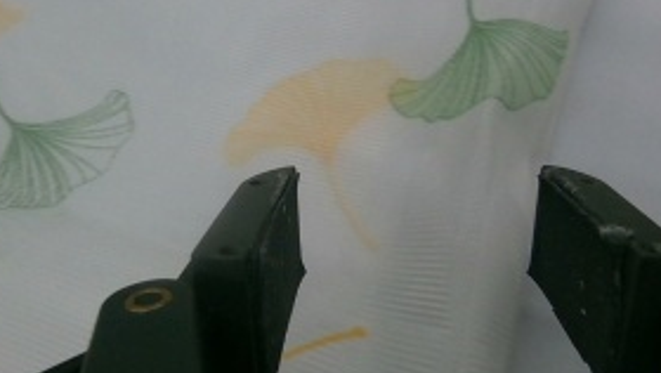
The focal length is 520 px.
1. How far is the spot at column 260, row 43 from where the picture was taken? Report lengths in millimetres. Return JSON.
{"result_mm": 163}
2. How far is the spot at column 426, row 319 from where the picture was taken? Report lengths in millimetres. Return JSON.
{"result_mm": 115}
3. How far is the spot at column 506, row 341 from where the picture was taken? Report lengths in millimetres. Return JSON.
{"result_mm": 109}
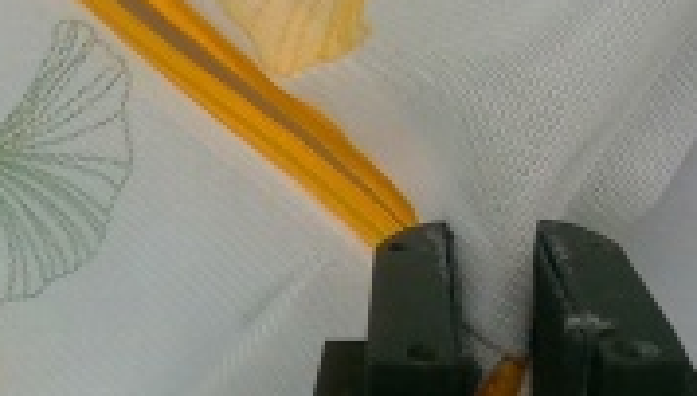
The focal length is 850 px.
4. How far is the spot at column 303, row 56 from where the picture was taken? Report lengths in millimetres. Return JSON.
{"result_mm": 163}
5. How far is the spot at column 530, row 248 from where the picture was taken? Report lengths in millimetres. Return JSON.
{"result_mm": 108}
6. How far is the spot at column 475, row 256 from where the picture was taken? Report lengths in millimetres. Return JSON.
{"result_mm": 111}
